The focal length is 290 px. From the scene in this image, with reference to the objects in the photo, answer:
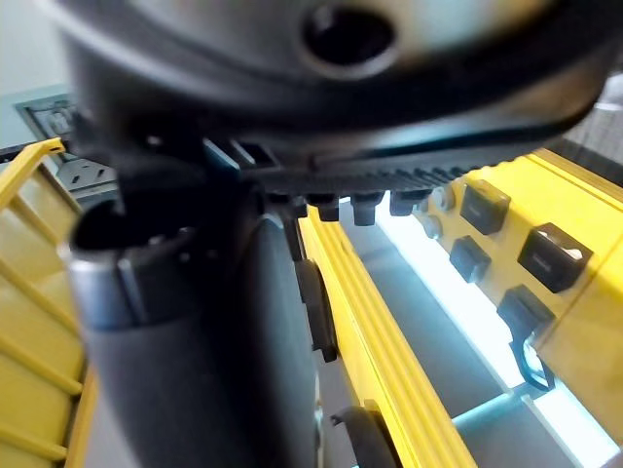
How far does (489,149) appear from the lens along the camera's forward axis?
6.3 cm

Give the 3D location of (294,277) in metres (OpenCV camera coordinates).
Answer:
(-0.007, 0.011, 0.092)

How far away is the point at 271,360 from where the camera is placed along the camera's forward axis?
66 millimetres

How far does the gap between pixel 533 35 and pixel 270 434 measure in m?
0.092

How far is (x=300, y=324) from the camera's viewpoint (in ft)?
0.286

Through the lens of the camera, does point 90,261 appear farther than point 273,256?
No

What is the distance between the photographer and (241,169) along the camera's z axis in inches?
2.63

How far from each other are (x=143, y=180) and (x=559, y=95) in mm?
82

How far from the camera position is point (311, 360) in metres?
0.100

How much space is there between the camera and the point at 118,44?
4.9 cm

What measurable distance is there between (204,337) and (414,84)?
58 mm

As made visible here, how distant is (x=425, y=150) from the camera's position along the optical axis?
63 millimetres

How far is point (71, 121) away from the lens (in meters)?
0.061

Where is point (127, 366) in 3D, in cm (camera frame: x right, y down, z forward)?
(-3.2, 2.1, 5.1)

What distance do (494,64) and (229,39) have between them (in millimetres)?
45

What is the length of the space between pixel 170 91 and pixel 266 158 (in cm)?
2.1

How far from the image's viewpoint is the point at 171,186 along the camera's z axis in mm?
60

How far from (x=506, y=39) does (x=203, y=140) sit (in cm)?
5.7

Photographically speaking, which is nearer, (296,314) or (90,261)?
(90,261)

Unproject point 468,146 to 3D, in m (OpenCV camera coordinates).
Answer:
(0.032, -0.020, 0.062)
